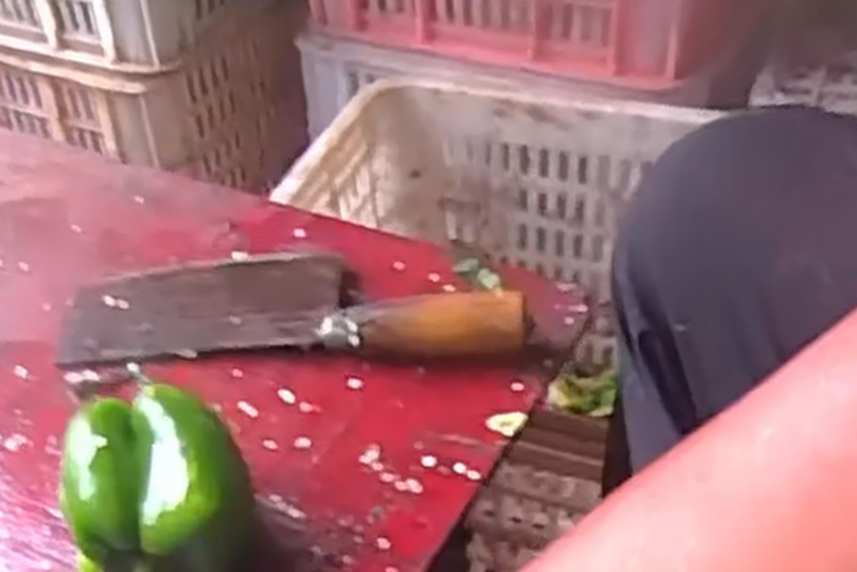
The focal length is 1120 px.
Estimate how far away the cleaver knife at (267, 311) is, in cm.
59.0
